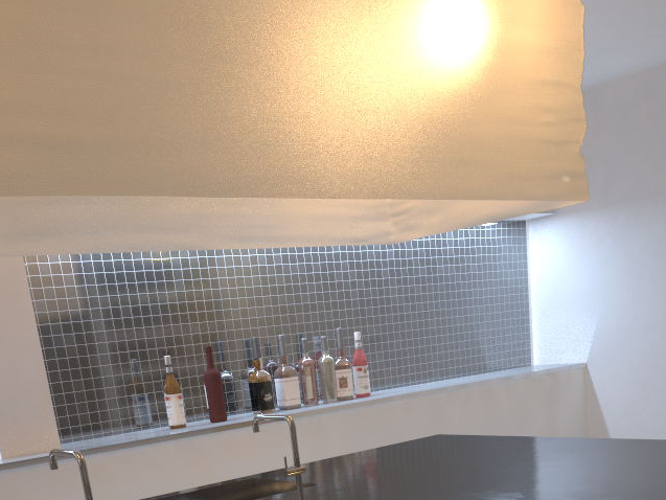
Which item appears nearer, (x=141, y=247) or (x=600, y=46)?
(x=141, y=247)

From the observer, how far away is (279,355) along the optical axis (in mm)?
2342

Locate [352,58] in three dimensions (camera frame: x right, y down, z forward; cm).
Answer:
(2, -20, 116)

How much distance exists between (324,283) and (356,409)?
0.41m

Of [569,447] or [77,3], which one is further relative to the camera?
[569,447]

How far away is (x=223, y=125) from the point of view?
104 cm

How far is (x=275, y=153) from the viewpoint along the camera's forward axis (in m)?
1.07

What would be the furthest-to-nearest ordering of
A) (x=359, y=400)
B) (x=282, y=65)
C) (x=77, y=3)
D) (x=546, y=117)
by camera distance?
(x=359, y=400) → (x=546, y=117) → (x=282, y=65) → (x=77, y=3)

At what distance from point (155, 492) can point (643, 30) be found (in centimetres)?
165

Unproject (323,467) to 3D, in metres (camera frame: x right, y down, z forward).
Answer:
(-0.02, 0.37, 1.54)

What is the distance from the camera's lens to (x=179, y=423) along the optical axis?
2.09 m

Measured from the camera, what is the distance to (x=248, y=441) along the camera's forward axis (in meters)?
2.09

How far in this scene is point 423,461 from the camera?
1.47 m

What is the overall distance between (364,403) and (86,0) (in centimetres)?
152

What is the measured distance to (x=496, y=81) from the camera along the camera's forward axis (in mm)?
1324

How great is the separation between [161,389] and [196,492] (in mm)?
806

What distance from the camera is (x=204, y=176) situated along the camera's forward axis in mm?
1014

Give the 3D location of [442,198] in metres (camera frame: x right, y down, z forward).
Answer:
(0.14, -0.06, 1.24)

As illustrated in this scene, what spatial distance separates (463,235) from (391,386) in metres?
0.56

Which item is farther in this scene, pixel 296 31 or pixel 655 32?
pixel 655 32

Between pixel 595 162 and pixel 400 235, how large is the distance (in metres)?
1.41

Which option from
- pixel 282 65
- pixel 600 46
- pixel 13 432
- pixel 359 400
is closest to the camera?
pixel 282 65

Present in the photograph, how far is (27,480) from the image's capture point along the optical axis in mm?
1743
